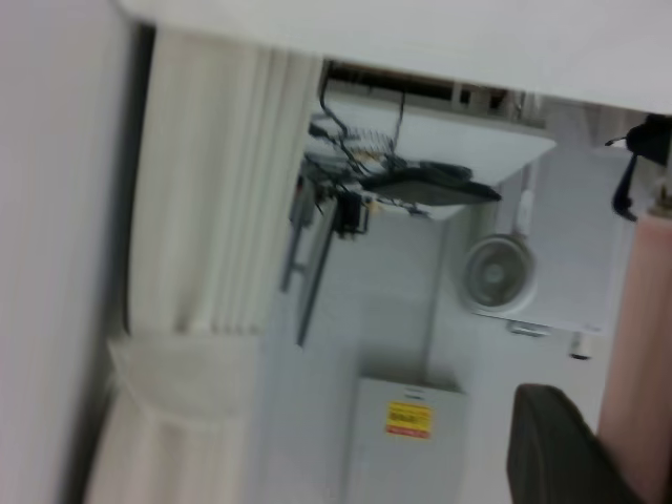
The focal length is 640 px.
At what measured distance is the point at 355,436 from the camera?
3099 mm

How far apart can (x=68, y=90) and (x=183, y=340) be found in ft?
1.008

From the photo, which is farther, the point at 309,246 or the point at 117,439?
the point at 309,246

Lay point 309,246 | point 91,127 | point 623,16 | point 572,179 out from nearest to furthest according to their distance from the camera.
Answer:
point 623,16 → point 91,127 → point 309,246 → point 572,179

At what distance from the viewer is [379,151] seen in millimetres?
1547

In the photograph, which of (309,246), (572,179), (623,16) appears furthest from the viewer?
(572,179)

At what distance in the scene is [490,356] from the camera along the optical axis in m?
3.058

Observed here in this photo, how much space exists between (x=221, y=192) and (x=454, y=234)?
2.472 m

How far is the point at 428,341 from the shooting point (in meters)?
3.102

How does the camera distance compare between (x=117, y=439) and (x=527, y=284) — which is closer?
(x=117, y=439)

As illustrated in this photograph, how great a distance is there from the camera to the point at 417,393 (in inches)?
120.81

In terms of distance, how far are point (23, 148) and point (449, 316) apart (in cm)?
269.0

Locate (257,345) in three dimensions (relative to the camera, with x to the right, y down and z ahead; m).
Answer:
(-0.095, 0.115, 0.831)

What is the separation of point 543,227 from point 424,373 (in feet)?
2.953

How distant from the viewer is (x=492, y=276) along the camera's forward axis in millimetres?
2467

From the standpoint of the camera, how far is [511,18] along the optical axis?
0.549 m

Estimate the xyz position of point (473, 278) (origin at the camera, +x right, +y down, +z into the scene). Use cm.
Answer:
(56.2, 8.4, 252.4)

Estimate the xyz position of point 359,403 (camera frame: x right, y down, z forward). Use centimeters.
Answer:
(14.1, 70.9, 309.8)

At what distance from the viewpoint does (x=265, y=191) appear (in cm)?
77.8

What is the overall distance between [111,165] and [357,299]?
2462 mm

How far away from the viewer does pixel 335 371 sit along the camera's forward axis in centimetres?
315.0

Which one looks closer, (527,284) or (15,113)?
(15,113)

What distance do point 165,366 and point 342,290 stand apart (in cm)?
240.4
